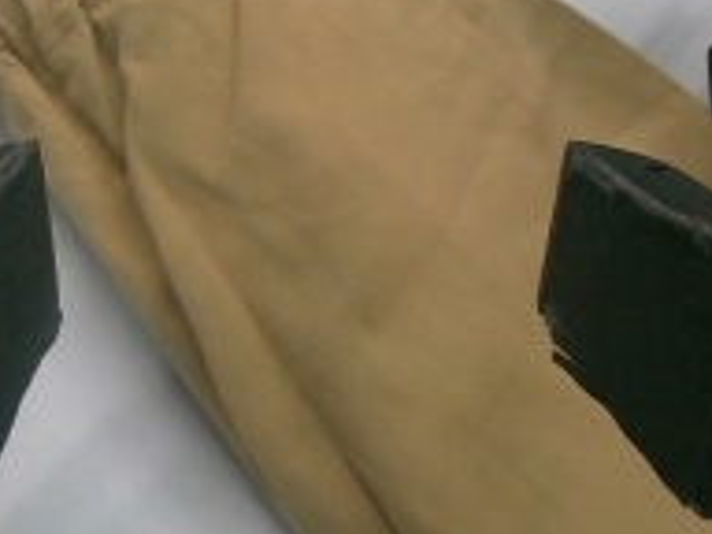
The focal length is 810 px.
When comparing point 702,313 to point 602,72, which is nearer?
point 702,313

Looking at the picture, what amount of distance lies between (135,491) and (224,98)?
0.250ft

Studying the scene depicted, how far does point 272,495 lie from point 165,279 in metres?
0.04

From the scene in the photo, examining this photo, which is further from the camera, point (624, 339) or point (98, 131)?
point (98, 131)

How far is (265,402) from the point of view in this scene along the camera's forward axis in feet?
0.47

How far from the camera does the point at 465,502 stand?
0.469 feet

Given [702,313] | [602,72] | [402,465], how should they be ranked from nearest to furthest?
[702,313], [402,465], [602,72]

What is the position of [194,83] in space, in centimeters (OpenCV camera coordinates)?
(-3.1, -3.5, 15.0)

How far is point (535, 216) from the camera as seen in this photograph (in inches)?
6.83

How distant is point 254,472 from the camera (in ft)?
0.49

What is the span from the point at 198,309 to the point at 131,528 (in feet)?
0.14

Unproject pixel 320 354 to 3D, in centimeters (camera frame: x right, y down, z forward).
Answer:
(-0.7, 1.5, 14.4)

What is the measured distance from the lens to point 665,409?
8.7 cm

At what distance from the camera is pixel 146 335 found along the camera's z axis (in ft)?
0.54

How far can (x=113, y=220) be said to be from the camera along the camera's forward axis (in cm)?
15.0

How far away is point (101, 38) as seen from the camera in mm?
150

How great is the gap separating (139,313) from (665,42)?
0.20 m

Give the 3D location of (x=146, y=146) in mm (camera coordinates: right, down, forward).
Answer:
(-39, -22, 146)

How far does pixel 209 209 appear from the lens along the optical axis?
5.77 inches

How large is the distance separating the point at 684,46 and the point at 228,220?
7.42 inches

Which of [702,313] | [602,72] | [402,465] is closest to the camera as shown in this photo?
[702,313]

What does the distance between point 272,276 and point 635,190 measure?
72mm

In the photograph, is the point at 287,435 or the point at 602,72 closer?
the point at 287,435
